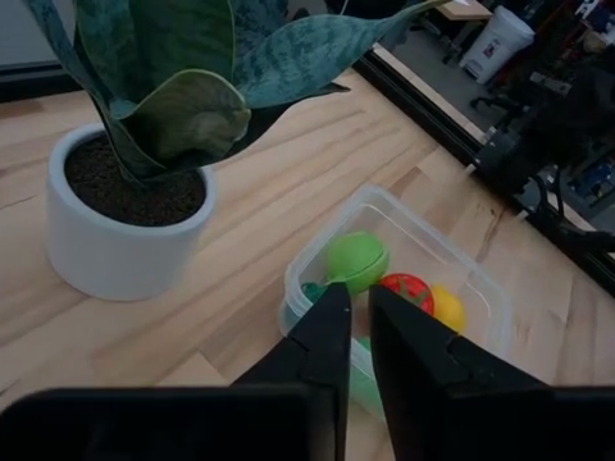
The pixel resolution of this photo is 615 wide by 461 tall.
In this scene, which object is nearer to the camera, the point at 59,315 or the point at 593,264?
the point at 59,315

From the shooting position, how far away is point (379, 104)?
0.695 metres

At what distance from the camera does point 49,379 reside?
0.235 m

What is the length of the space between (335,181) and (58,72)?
289 millimetres

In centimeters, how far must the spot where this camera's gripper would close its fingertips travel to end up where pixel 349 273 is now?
23.4

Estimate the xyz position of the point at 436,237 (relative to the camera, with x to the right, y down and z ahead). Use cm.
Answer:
(11.9, 0.7, 38.0)

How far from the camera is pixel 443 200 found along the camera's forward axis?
58.3cm

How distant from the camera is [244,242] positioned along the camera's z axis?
0.364 meters

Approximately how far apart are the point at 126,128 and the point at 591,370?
56.1 centimetres

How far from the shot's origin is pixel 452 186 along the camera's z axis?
24.66 inches

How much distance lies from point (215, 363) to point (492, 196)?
0.552 metres

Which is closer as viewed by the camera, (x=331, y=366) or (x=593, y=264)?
(x=331, y=366)

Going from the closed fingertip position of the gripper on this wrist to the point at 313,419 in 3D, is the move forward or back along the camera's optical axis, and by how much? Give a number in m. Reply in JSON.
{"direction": "back", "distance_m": 0.072}

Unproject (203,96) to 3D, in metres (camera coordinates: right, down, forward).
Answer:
(-0.031, -0.040, 0.126)

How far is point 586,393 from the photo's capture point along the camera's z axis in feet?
0.112

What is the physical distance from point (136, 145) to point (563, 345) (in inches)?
20.48

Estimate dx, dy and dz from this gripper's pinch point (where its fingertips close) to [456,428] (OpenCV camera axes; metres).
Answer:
(0.006, 0.006, -0.056)

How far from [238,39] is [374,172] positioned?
1.068 feet

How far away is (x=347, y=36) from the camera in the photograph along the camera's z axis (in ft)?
0.638

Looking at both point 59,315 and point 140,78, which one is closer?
point 140,78

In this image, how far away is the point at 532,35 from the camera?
363.6cm

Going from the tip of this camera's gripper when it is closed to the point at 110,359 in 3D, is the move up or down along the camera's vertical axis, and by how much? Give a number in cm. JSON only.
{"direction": "down", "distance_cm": 5.9}

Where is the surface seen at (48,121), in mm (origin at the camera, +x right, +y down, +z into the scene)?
(-216, -91, 351)

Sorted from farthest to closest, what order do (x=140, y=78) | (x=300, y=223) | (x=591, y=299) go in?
(x=591, y=299)
(x=300, y=223)
(x=140, y=78)

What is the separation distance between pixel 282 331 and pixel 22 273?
0.584 feet

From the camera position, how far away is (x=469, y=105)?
340.0 centimetres

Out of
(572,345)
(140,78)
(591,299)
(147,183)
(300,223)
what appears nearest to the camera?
(140,78)
